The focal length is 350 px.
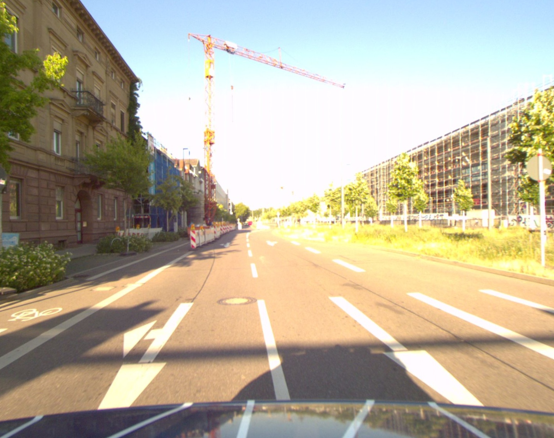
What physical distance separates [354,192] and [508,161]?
18452 millimetres

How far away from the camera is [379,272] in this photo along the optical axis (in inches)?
428

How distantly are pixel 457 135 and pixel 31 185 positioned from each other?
82.5 metres

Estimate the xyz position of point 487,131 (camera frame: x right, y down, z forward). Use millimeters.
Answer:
(43047, -17931, 76949)

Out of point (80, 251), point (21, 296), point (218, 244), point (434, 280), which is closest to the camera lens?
point (21, 296)

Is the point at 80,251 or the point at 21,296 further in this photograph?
the point at 80,251

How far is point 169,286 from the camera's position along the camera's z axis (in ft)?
30.9

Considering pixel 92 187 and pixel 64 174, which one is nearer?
pixel 64 174

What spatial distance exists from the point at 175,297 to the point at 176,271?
4455 millimetres

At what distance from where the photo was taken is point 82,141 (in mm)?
22111

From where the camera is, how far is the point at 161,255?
18453 millimetres

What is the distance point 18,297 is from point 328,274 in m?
8.21

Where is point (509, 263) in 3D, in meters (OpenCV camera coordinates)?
(6.50, 1.27, 10.51)

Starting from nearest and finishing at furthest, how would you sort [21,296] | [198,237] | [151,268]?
[21,296]
[151,268]
[198,237]

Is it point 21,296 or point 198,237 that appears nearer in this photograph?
point 21,296

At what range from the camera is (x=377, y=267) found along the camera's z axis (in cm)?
1192

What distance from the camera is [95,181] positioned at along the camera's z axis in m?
21.4

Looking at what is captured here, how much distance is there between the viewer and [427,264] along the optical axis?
40.4 ft

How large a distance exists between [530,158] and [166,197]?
25049 mm

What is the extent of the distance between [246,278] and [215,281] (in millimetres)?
888

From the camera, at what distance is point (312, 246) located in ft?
69.8

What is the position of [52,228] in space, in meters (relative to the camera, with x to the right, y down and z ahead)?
(-11.94, 0.51, 17.73)

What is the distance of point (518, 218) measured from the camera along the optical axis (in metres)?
56.3
